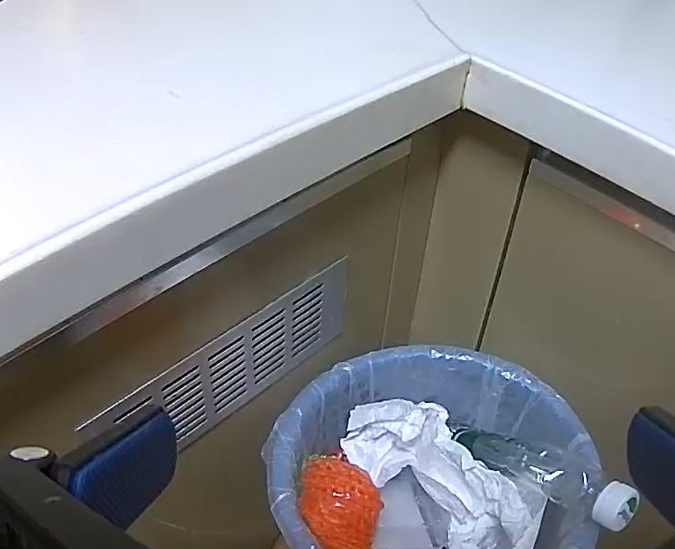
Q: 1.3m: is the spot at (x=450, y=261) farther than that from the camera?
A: Nope.
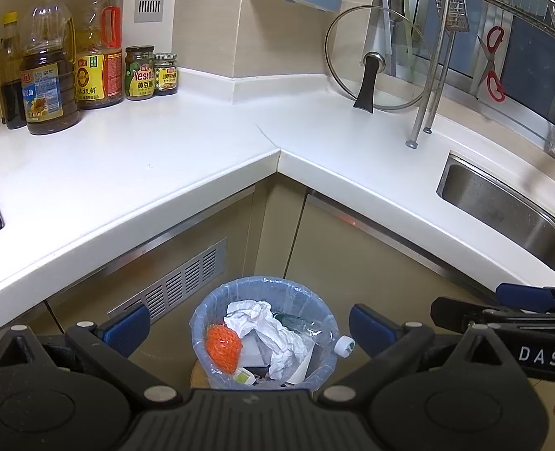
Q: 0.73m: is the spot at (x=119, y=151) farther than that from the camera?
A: Nope.
